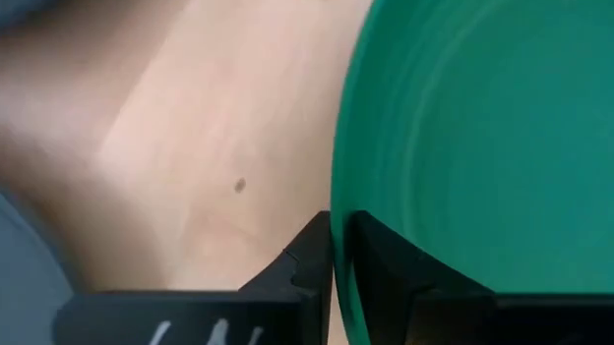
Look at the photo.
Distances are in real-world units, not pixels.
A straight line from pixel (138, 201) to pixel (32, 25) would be 8.5 cm long.
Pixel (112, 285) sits 13.9 cm from the camera.
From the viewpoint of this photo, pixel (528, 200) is 14.0 cm away.
